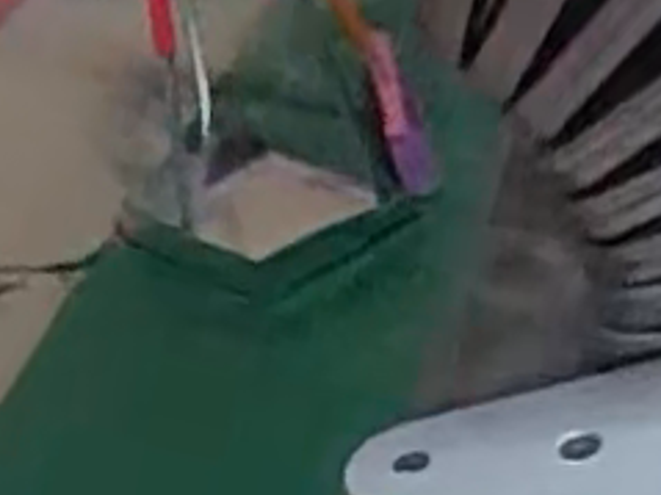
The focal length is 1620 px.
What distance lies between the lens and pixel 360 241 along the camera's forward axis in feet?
6.444

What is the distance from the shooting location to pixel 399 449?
0.346 metres

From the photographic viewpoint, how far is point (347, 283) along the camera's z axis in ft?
6.450

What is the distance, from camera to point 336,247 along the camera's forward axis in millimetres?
1984

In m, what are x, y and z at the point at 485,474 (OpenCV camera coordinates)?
(0.032, 0.047, 0.335)

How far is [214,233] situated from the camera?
2.243 meters

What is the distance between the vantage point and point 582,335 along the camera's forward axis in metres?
0.377

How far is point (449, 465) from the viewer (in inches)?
13.39

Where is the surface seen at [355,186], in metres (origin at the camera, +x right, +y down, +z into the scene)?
(0.033, -0.077, 2.083)

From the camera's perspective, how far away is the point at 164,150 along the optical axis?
234.7 centimetres

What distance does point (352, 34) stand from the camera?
2.126m

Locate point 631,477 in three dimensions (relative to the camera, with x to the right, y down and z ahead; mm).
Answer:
(61, 46, 322)
